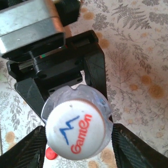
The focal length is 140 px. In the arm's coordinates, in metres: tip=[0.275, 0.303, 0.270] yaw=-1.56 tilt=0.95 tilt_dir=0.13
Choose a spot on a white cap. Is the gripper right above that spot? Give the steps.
White cap: at (75, 131)
Going straight down, the gripper lands at: (79, 130)
Offset right in the picture ≈ 0.002 m
Offset up in the picture ≈ -0.004 m
Picture right, in the arm's axes = (cos(yaw), sin(yaw)) = (cos(-1.56), sin(-1.56)) = (0.011, -1.000)
Picture up, in the arm's axes = (-sin(yaw), cos(yaw)) = (1.000, 0.011)
Move = offset right × picture right + offset up × picture up = 0.002 × (0.011, -1.000) + (-0.004) × (1.000, 0.011) = (-0.004, -0.002) m
Target = tip + move = (0.275, 0.303) + (-0.004, -0.002) = (0.271, 0.301) m
Length of the move = √((-0.004)² + (-0.002)²) = 0.004 m
Lined up (within 0.02 m)? 0.004 < 0.02, so yes
